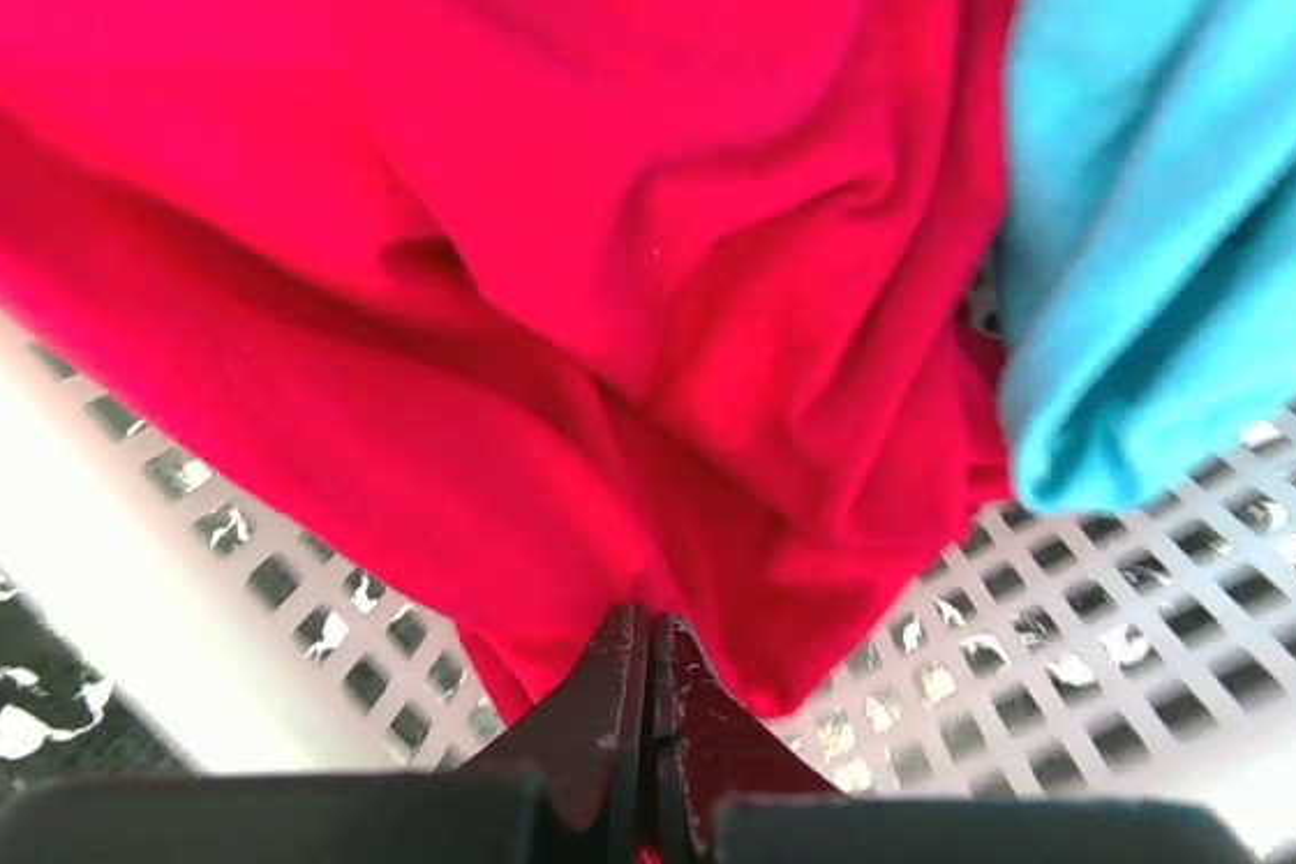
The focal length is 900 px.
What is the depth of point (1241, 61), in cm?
13.5
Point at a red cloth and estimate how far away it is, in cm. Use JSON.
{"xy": [548, 271], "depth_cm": 12.1}
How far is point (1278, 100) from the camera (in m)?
0.133
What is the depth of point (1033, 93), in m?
0.151
